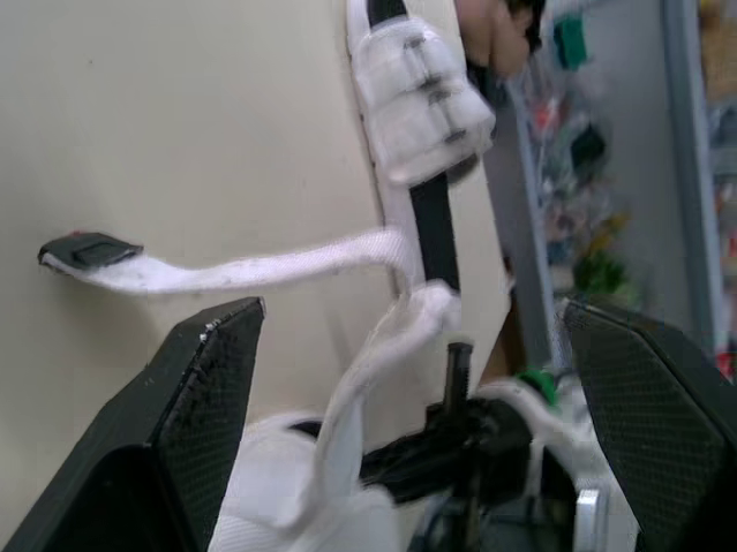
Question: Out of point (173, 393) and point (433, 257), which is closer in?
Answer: Point (173, 393)

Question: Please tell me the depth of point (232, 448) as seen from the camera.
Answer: About 82 mm

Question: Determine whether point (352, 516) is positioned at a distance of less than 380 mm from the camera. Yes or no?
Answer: Yes

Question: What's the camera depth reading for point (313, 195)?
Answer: About 257 mm

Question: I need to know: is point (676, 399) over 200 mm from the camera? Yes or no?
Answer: No

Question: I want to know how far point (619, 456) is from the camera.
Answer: About 80 mm

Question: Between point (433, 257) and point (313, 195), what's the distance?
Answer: About 119 mm

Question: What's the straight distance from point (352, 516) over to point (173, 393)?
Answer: About 120 mm

